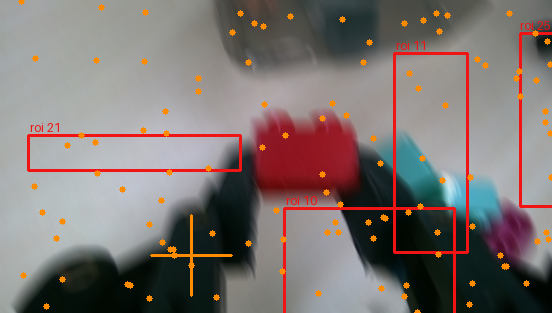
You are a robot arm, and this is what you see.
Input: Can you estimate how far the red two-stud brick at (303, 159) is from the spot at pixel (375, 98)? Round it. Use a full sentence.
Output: distance from the spot at pixel (375, 98) to the red two-stud brick at (303, 159) is roughly 0.15 m
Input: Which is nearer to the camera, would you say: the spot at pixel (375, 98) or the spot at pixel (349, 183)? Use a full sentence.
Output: For the spot at pixel (375, 98) versus the spot at pixel (349, 183), closer to the camera is the spot at pixel (349, 183).
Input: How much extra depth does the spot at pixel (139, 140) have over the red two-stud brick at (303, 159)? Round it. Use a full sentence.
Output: The depth of the spot at pixel (139, 140) minus the depth of the red two-stud brick at (303, 159) comes out to 0.10 m.
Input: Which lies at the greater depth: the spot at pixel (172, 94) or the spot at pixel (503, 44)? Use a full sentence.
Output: Comparing the spot at pixel (503, 44) and the spot at pixel (172, 94), the more distant object is the spot at pixel (503, 44).
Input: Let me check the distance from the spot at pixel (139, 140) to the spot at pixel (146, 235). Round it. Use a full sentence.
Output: The distance from the spot at pixel (139, 140) to the spot at pixel (146, 235) is 0.06 m.
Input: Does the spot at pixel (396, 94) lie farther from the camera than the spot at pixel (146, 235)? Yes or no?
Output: Yes
